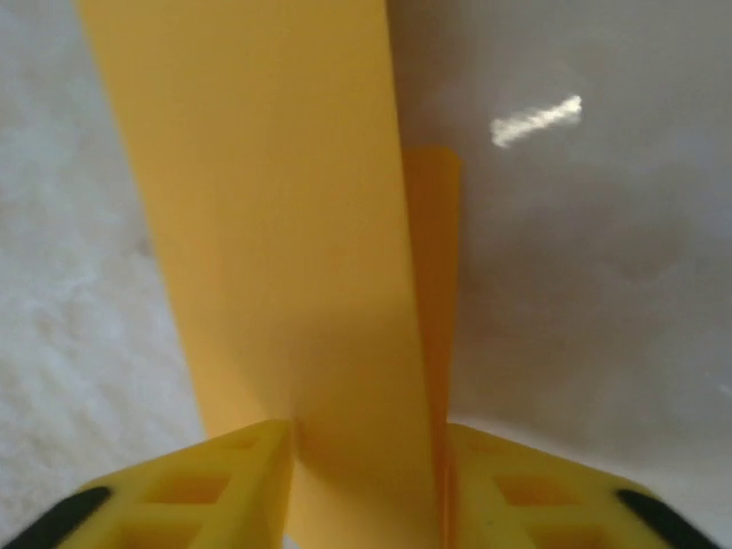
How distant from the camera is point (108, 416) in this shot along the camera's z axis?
202mm

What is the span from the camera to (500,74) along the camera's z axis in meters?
0.07

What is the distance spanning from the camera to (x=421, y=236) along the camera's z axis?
86 millimetres

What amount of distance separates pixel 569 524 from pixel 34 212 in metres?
0.19

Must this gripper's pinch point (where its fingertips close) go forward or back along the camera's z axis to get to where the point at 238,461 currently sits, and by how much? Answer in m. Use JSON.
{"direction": "back", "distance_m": 0.022}

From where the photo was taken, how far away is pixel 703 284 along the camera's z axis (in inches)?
2.81

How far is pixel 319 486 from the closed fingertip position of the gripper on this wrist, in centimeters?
1.4

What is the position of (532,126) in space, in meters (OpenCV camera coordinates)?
(0.029, -0.025, 0.074)

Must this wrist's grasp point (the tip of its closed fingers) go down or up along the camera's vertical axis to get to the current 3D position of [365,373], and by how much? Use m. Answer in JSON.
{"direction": "up", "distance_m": 0.017}

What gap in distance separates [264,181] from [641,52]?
0.06m

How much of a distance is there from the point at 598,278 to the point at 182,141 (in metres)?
0.08

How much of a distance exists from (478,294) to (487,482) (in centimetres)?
3.7

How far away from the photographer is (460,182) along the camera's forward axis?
3.29 inches

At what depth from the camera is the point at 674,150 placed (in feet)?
0.22

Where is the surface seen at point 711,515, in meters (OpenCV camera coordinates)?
(0.068, 0.045, 0.086)

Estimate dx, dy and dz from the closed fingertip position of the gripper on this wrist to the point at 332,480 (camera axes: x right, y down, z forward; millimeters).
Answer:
(-6, 8, -1)

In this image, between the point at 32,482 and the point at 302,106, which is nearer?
the point at 302,106

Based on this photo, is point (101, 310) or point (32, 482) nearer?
point (101, 310)

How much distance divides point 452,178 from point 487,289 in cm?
2.3

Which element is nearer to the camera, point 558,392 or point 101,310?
point 558,392

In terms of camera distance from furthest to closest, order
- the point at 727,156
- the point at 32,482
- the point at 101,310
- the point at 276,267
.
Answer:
the point at 32,482, the point at 101,310, the point at 276,267, the point at 727,156

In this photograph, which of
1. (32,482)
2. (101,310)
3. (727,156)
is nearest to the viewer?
(727,156)

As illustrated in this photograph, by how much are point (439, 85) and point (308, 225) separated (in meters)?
0.03

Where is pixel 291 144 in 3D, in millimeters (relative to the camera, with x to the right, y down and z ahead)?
(-11, -22, 74)

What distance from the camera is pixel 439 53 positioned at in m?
0.08

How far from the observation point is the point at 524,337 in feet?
0.29

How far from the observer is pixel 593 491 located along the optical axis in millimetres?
63
